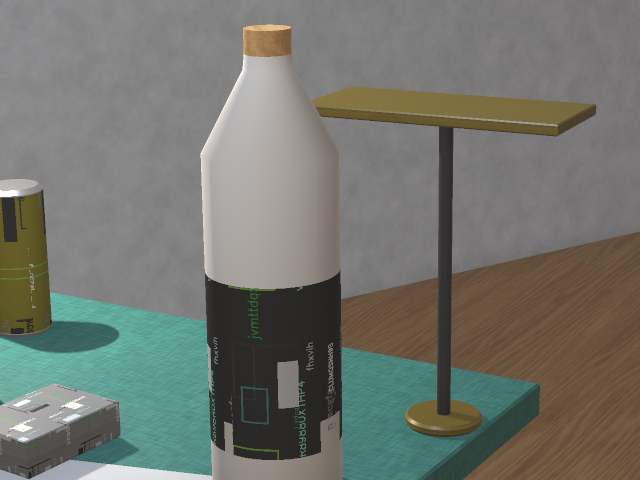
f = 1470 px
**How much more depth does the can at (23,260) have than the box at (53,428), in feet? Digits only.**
0.8

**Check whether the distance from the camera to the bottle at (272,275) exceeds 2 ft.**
Yes

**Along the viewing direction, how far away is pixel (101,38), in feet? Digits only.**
11.3

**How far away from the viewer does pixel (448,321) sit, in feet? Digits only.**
3.5

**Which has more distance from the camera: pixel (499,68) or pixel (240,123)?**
pixel (499,68)

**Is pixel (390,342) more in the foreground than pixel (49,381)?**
No

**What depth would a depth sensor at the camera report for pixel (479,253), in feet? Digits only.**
14.0

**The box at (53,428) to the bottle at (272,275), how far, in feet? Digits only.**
0.7

